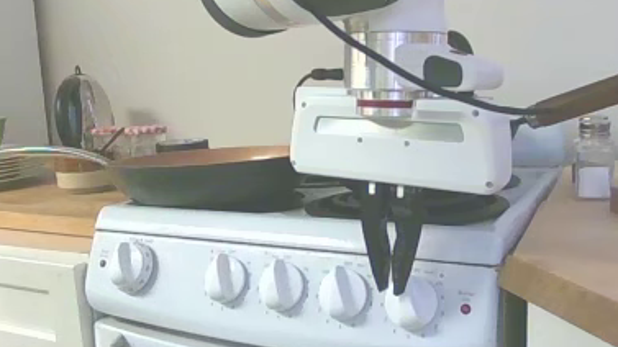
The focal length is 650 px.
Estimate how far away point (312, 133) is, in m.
0.58
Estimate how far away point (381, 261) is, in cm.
56.2
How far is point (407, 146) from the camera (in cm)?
52.8
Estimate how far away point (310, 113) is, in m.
0.58
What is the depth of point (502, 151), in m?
0.49
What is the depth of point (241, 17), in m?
0.53
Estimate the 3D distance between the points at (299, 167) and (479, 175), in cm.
17.3
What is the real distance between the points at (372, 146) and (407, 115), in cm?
4.2
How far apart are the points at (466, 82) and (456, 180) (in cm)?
7.8
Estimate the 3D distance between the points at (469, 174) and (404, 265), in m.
0.11
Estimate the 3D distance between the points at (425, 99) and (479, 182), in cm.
7.6
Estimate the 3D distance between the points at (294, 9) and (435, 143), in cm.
15.5
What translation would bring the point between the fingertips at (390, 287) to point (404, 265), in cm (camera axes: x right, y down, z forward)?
0.9, -2.1, -1.3
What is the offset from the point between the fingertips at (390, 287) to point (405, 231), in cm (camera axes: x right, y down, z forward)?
0.9, -5.2, -2.7
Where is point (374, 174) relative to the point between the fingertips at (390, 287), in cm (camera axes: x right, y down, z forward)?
-1.7, -10.0, -2.2
